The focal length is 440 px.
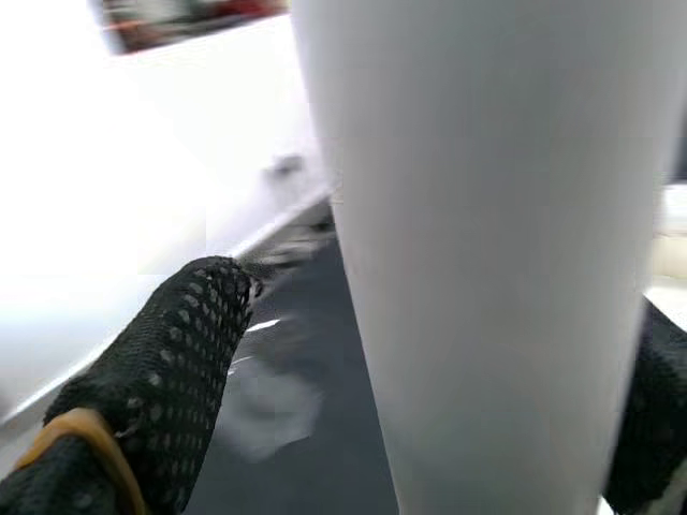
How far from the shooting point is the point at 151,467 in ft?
0.192

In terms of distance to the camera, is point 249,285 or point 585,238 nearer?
point 585,238

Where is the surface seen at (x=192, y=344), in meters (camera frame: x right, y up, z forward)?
(-0.023, -0.014, 0.065)

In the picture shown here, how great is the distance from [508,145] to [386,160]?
1.1 centimetres

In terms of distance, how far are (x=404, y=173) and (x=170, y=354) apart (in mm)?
43

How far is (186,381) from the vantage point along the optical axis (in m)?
0.062

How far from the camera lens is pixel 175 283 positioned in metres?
0.082

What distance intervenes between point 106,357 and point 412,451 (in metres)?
0.047

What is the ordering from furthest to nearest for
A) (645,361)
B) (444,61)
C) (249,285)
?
(249,285) → (645,361) → (444,61)

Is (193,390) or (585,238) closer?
(585,238)

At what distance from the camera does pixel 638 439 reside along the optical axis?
0.190 ft

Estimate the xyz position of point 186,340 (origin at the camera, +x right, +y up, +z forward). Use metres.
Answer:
(-0.024, -0.013, 0.065)

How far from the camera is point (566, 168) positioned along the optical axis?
3.9 centimetres

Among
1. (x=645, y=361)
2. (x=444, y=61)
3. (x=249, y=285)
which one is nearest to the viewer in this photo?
(x=444, y=61)

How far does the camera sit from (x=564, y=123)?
38 millimetres

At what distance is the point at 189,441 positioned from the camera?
0.202 feet

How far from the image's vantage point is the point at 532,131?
0.038 m

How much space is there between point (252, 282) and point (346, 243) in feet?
0.149

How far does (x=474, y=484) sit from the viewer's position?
0.061 m

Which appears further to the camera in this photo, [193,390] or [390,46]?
[193,390]

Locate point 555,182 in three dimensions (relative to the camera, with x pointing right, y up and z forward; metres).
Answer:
(0.019, 0.006, 0.040)
